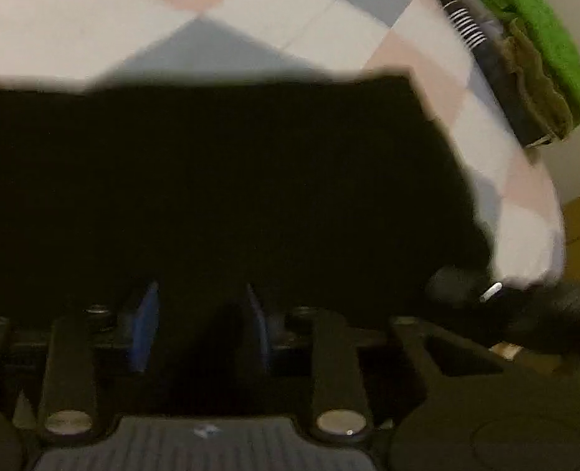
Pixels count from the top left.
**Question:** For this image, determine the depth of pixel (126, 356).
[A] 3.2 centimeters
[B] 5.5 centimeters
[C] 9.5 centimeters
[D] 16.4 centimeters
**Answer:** C

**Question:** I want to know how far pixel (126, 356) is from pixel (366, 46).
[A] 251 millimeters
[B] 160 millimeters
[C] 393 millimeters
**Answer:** C

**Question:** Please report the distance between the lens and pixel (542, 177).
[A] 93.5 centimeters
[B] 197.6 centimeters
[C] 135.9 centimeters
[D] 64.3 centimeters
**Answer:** D

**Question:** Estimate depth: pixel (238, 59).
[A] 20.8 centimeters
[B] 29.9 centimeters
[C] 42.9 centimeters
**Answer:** B

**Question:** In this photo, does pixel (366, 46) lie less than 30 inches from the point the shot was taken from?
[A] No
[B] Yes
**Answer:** B

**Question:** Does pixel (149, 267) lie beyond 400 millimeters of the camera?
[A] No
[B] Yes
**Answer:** A

